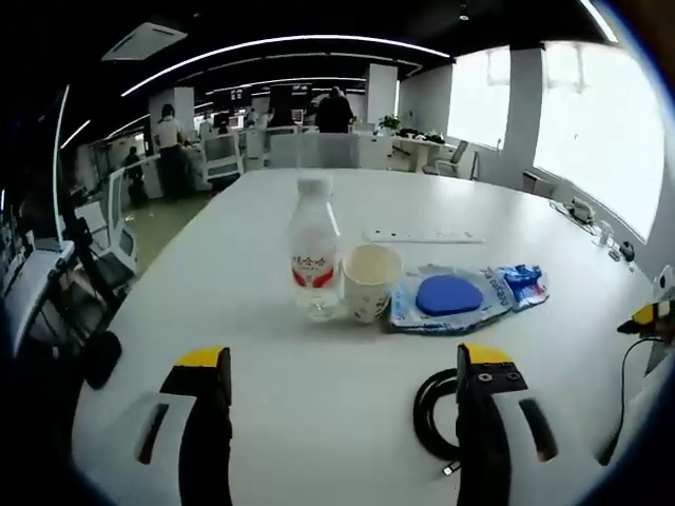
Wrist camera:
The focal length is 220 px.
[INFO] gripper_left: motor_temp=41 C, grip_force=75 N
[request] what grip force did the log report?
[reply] The log reported a grip force of 75 N.
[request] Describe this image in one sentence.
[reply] A fisheye view shows a pair of yellow-tipped grippers over a table with a bottle, a cup, a soft packet and a black cable, with an office in the background.
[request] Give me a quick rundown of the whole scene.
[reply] Two gripper arms with yellow tips reach over a white table holding a clear bottle, a paper cup, a blue and white packet with a blue object on it, a white strip and a coiled black cable. Behind the table is an open office with desks, chairs and several people. Bright windows are on the right and long strip lights run along the dark ceiling.
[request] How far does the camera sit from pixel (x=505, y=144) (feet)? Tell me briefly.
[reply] 7.3 feet from the camera.
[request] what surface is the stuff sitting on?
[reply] It's on a smooth white table.
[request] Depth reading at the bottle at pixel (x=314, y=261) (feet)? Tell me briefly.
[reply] About 0.7 feet from the camera.
